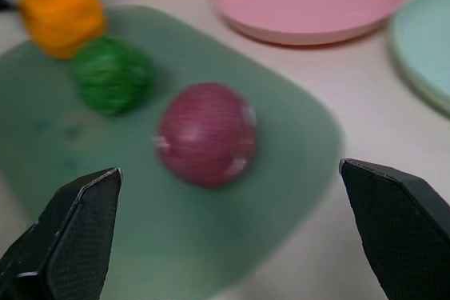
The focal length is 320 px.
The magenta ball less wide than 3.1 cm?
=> no
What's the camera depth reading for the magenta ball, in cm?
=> 17.1 cm
